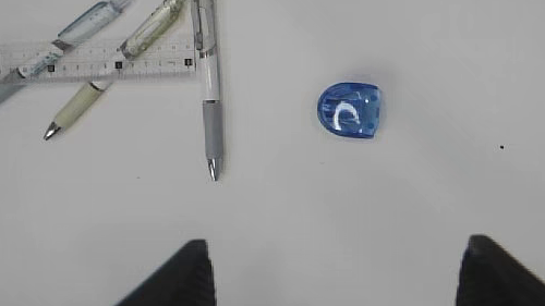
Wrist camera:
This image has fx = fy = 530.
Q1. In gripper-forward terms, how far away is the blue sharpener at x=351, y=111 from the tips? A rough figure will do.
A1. It's 22 centimeters.

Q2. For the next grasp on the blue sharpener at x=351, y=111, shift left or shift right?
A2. Going by the photo, right.

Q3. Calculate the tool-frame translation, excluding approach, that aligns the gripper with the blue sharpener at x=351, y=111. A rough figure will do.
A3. Go 2 centimeters right and 5 centimeters down.

